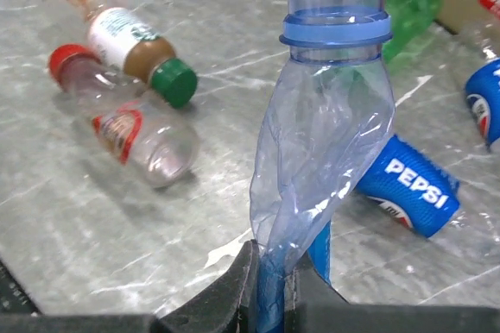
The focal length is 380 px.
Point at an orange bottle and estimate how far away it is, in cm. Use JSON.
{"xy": [132, 47], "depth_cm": 30.8}
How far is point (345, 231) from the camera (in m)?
0.32
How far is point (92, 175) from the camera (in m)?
0.31
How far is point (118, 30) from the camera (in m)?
0.31
